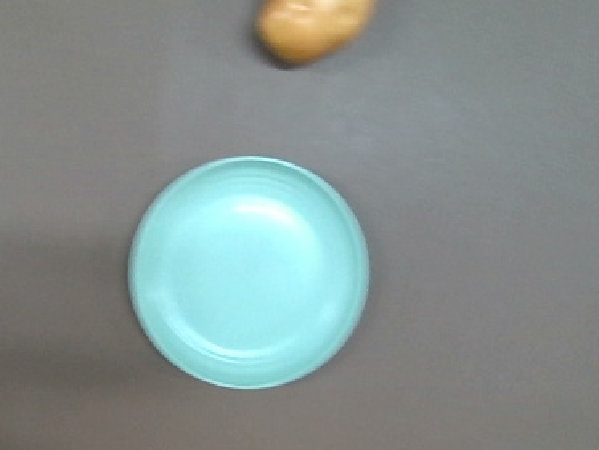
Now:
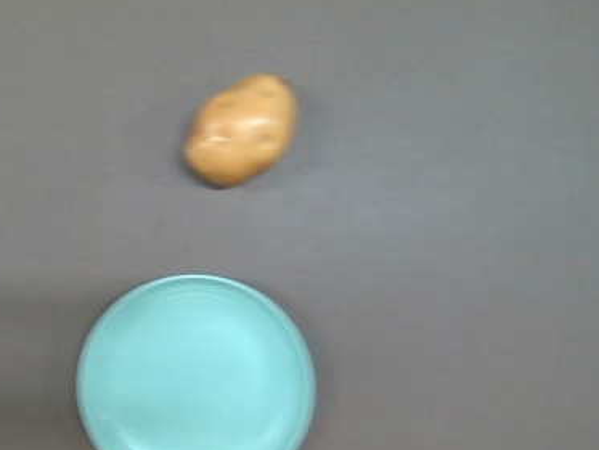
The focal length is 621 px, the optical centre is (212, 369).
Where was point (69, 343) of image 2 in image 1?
[122, 223]
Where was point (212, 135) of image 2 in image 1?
[291, 3]
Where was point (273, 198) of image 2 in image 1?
[343, 81]
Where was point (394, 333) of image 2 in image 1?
[451, 231]
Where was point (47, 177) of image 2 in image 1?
[108, 43]
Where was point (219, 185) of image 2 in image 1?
[289, 63]
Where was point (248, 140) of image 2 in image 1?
[327, 11]
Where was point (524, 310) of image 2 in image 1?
[582, 215]
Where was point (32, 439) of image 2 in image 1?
[79, 321]
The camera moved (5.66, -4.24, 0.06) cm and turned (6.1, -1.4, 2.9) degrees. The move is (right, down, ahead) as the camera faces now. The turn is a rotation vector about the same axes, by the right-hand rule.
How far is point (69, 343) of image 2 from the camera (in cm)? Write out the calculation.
Match in image 1: (122, 223)
Lens distortion: small
Without the rotation = (122, 223) rotated by (-6.1, 1.4, -2.9) degrees = (134, 296)
Shift in x = 134 - 69 = 65 px
Pixels from centre = 134 - 212 = -78 px
Depth = (focal length × move right - pixels from centre × move ahead) / shift = (621 × 5.66 - (-78) × 0.06) / 65 = (3514.86 - (-4.68)) / 65 = 3519.54 / 65 = 54.1 cm
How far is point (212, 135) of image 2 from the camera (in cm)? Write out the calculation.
Match in image 1: (291, 3)
Lens distortion: small
Without the rotation = (291, 3) rotated by (-6.1, 1.4, -2.9) degrees = (286, 83)
Shift in x = 286 - 212 = 74 px
Pixels from centre = 286 - 212 = 74 px
Depth = (focal length × move right - pixels from centre × move ahead) / shift = (621 × 5.66 - 74 × 0.06) / 74 = (3514.86 - 4.44) / 74 = 3510.42 / 74 = 47.4 cm
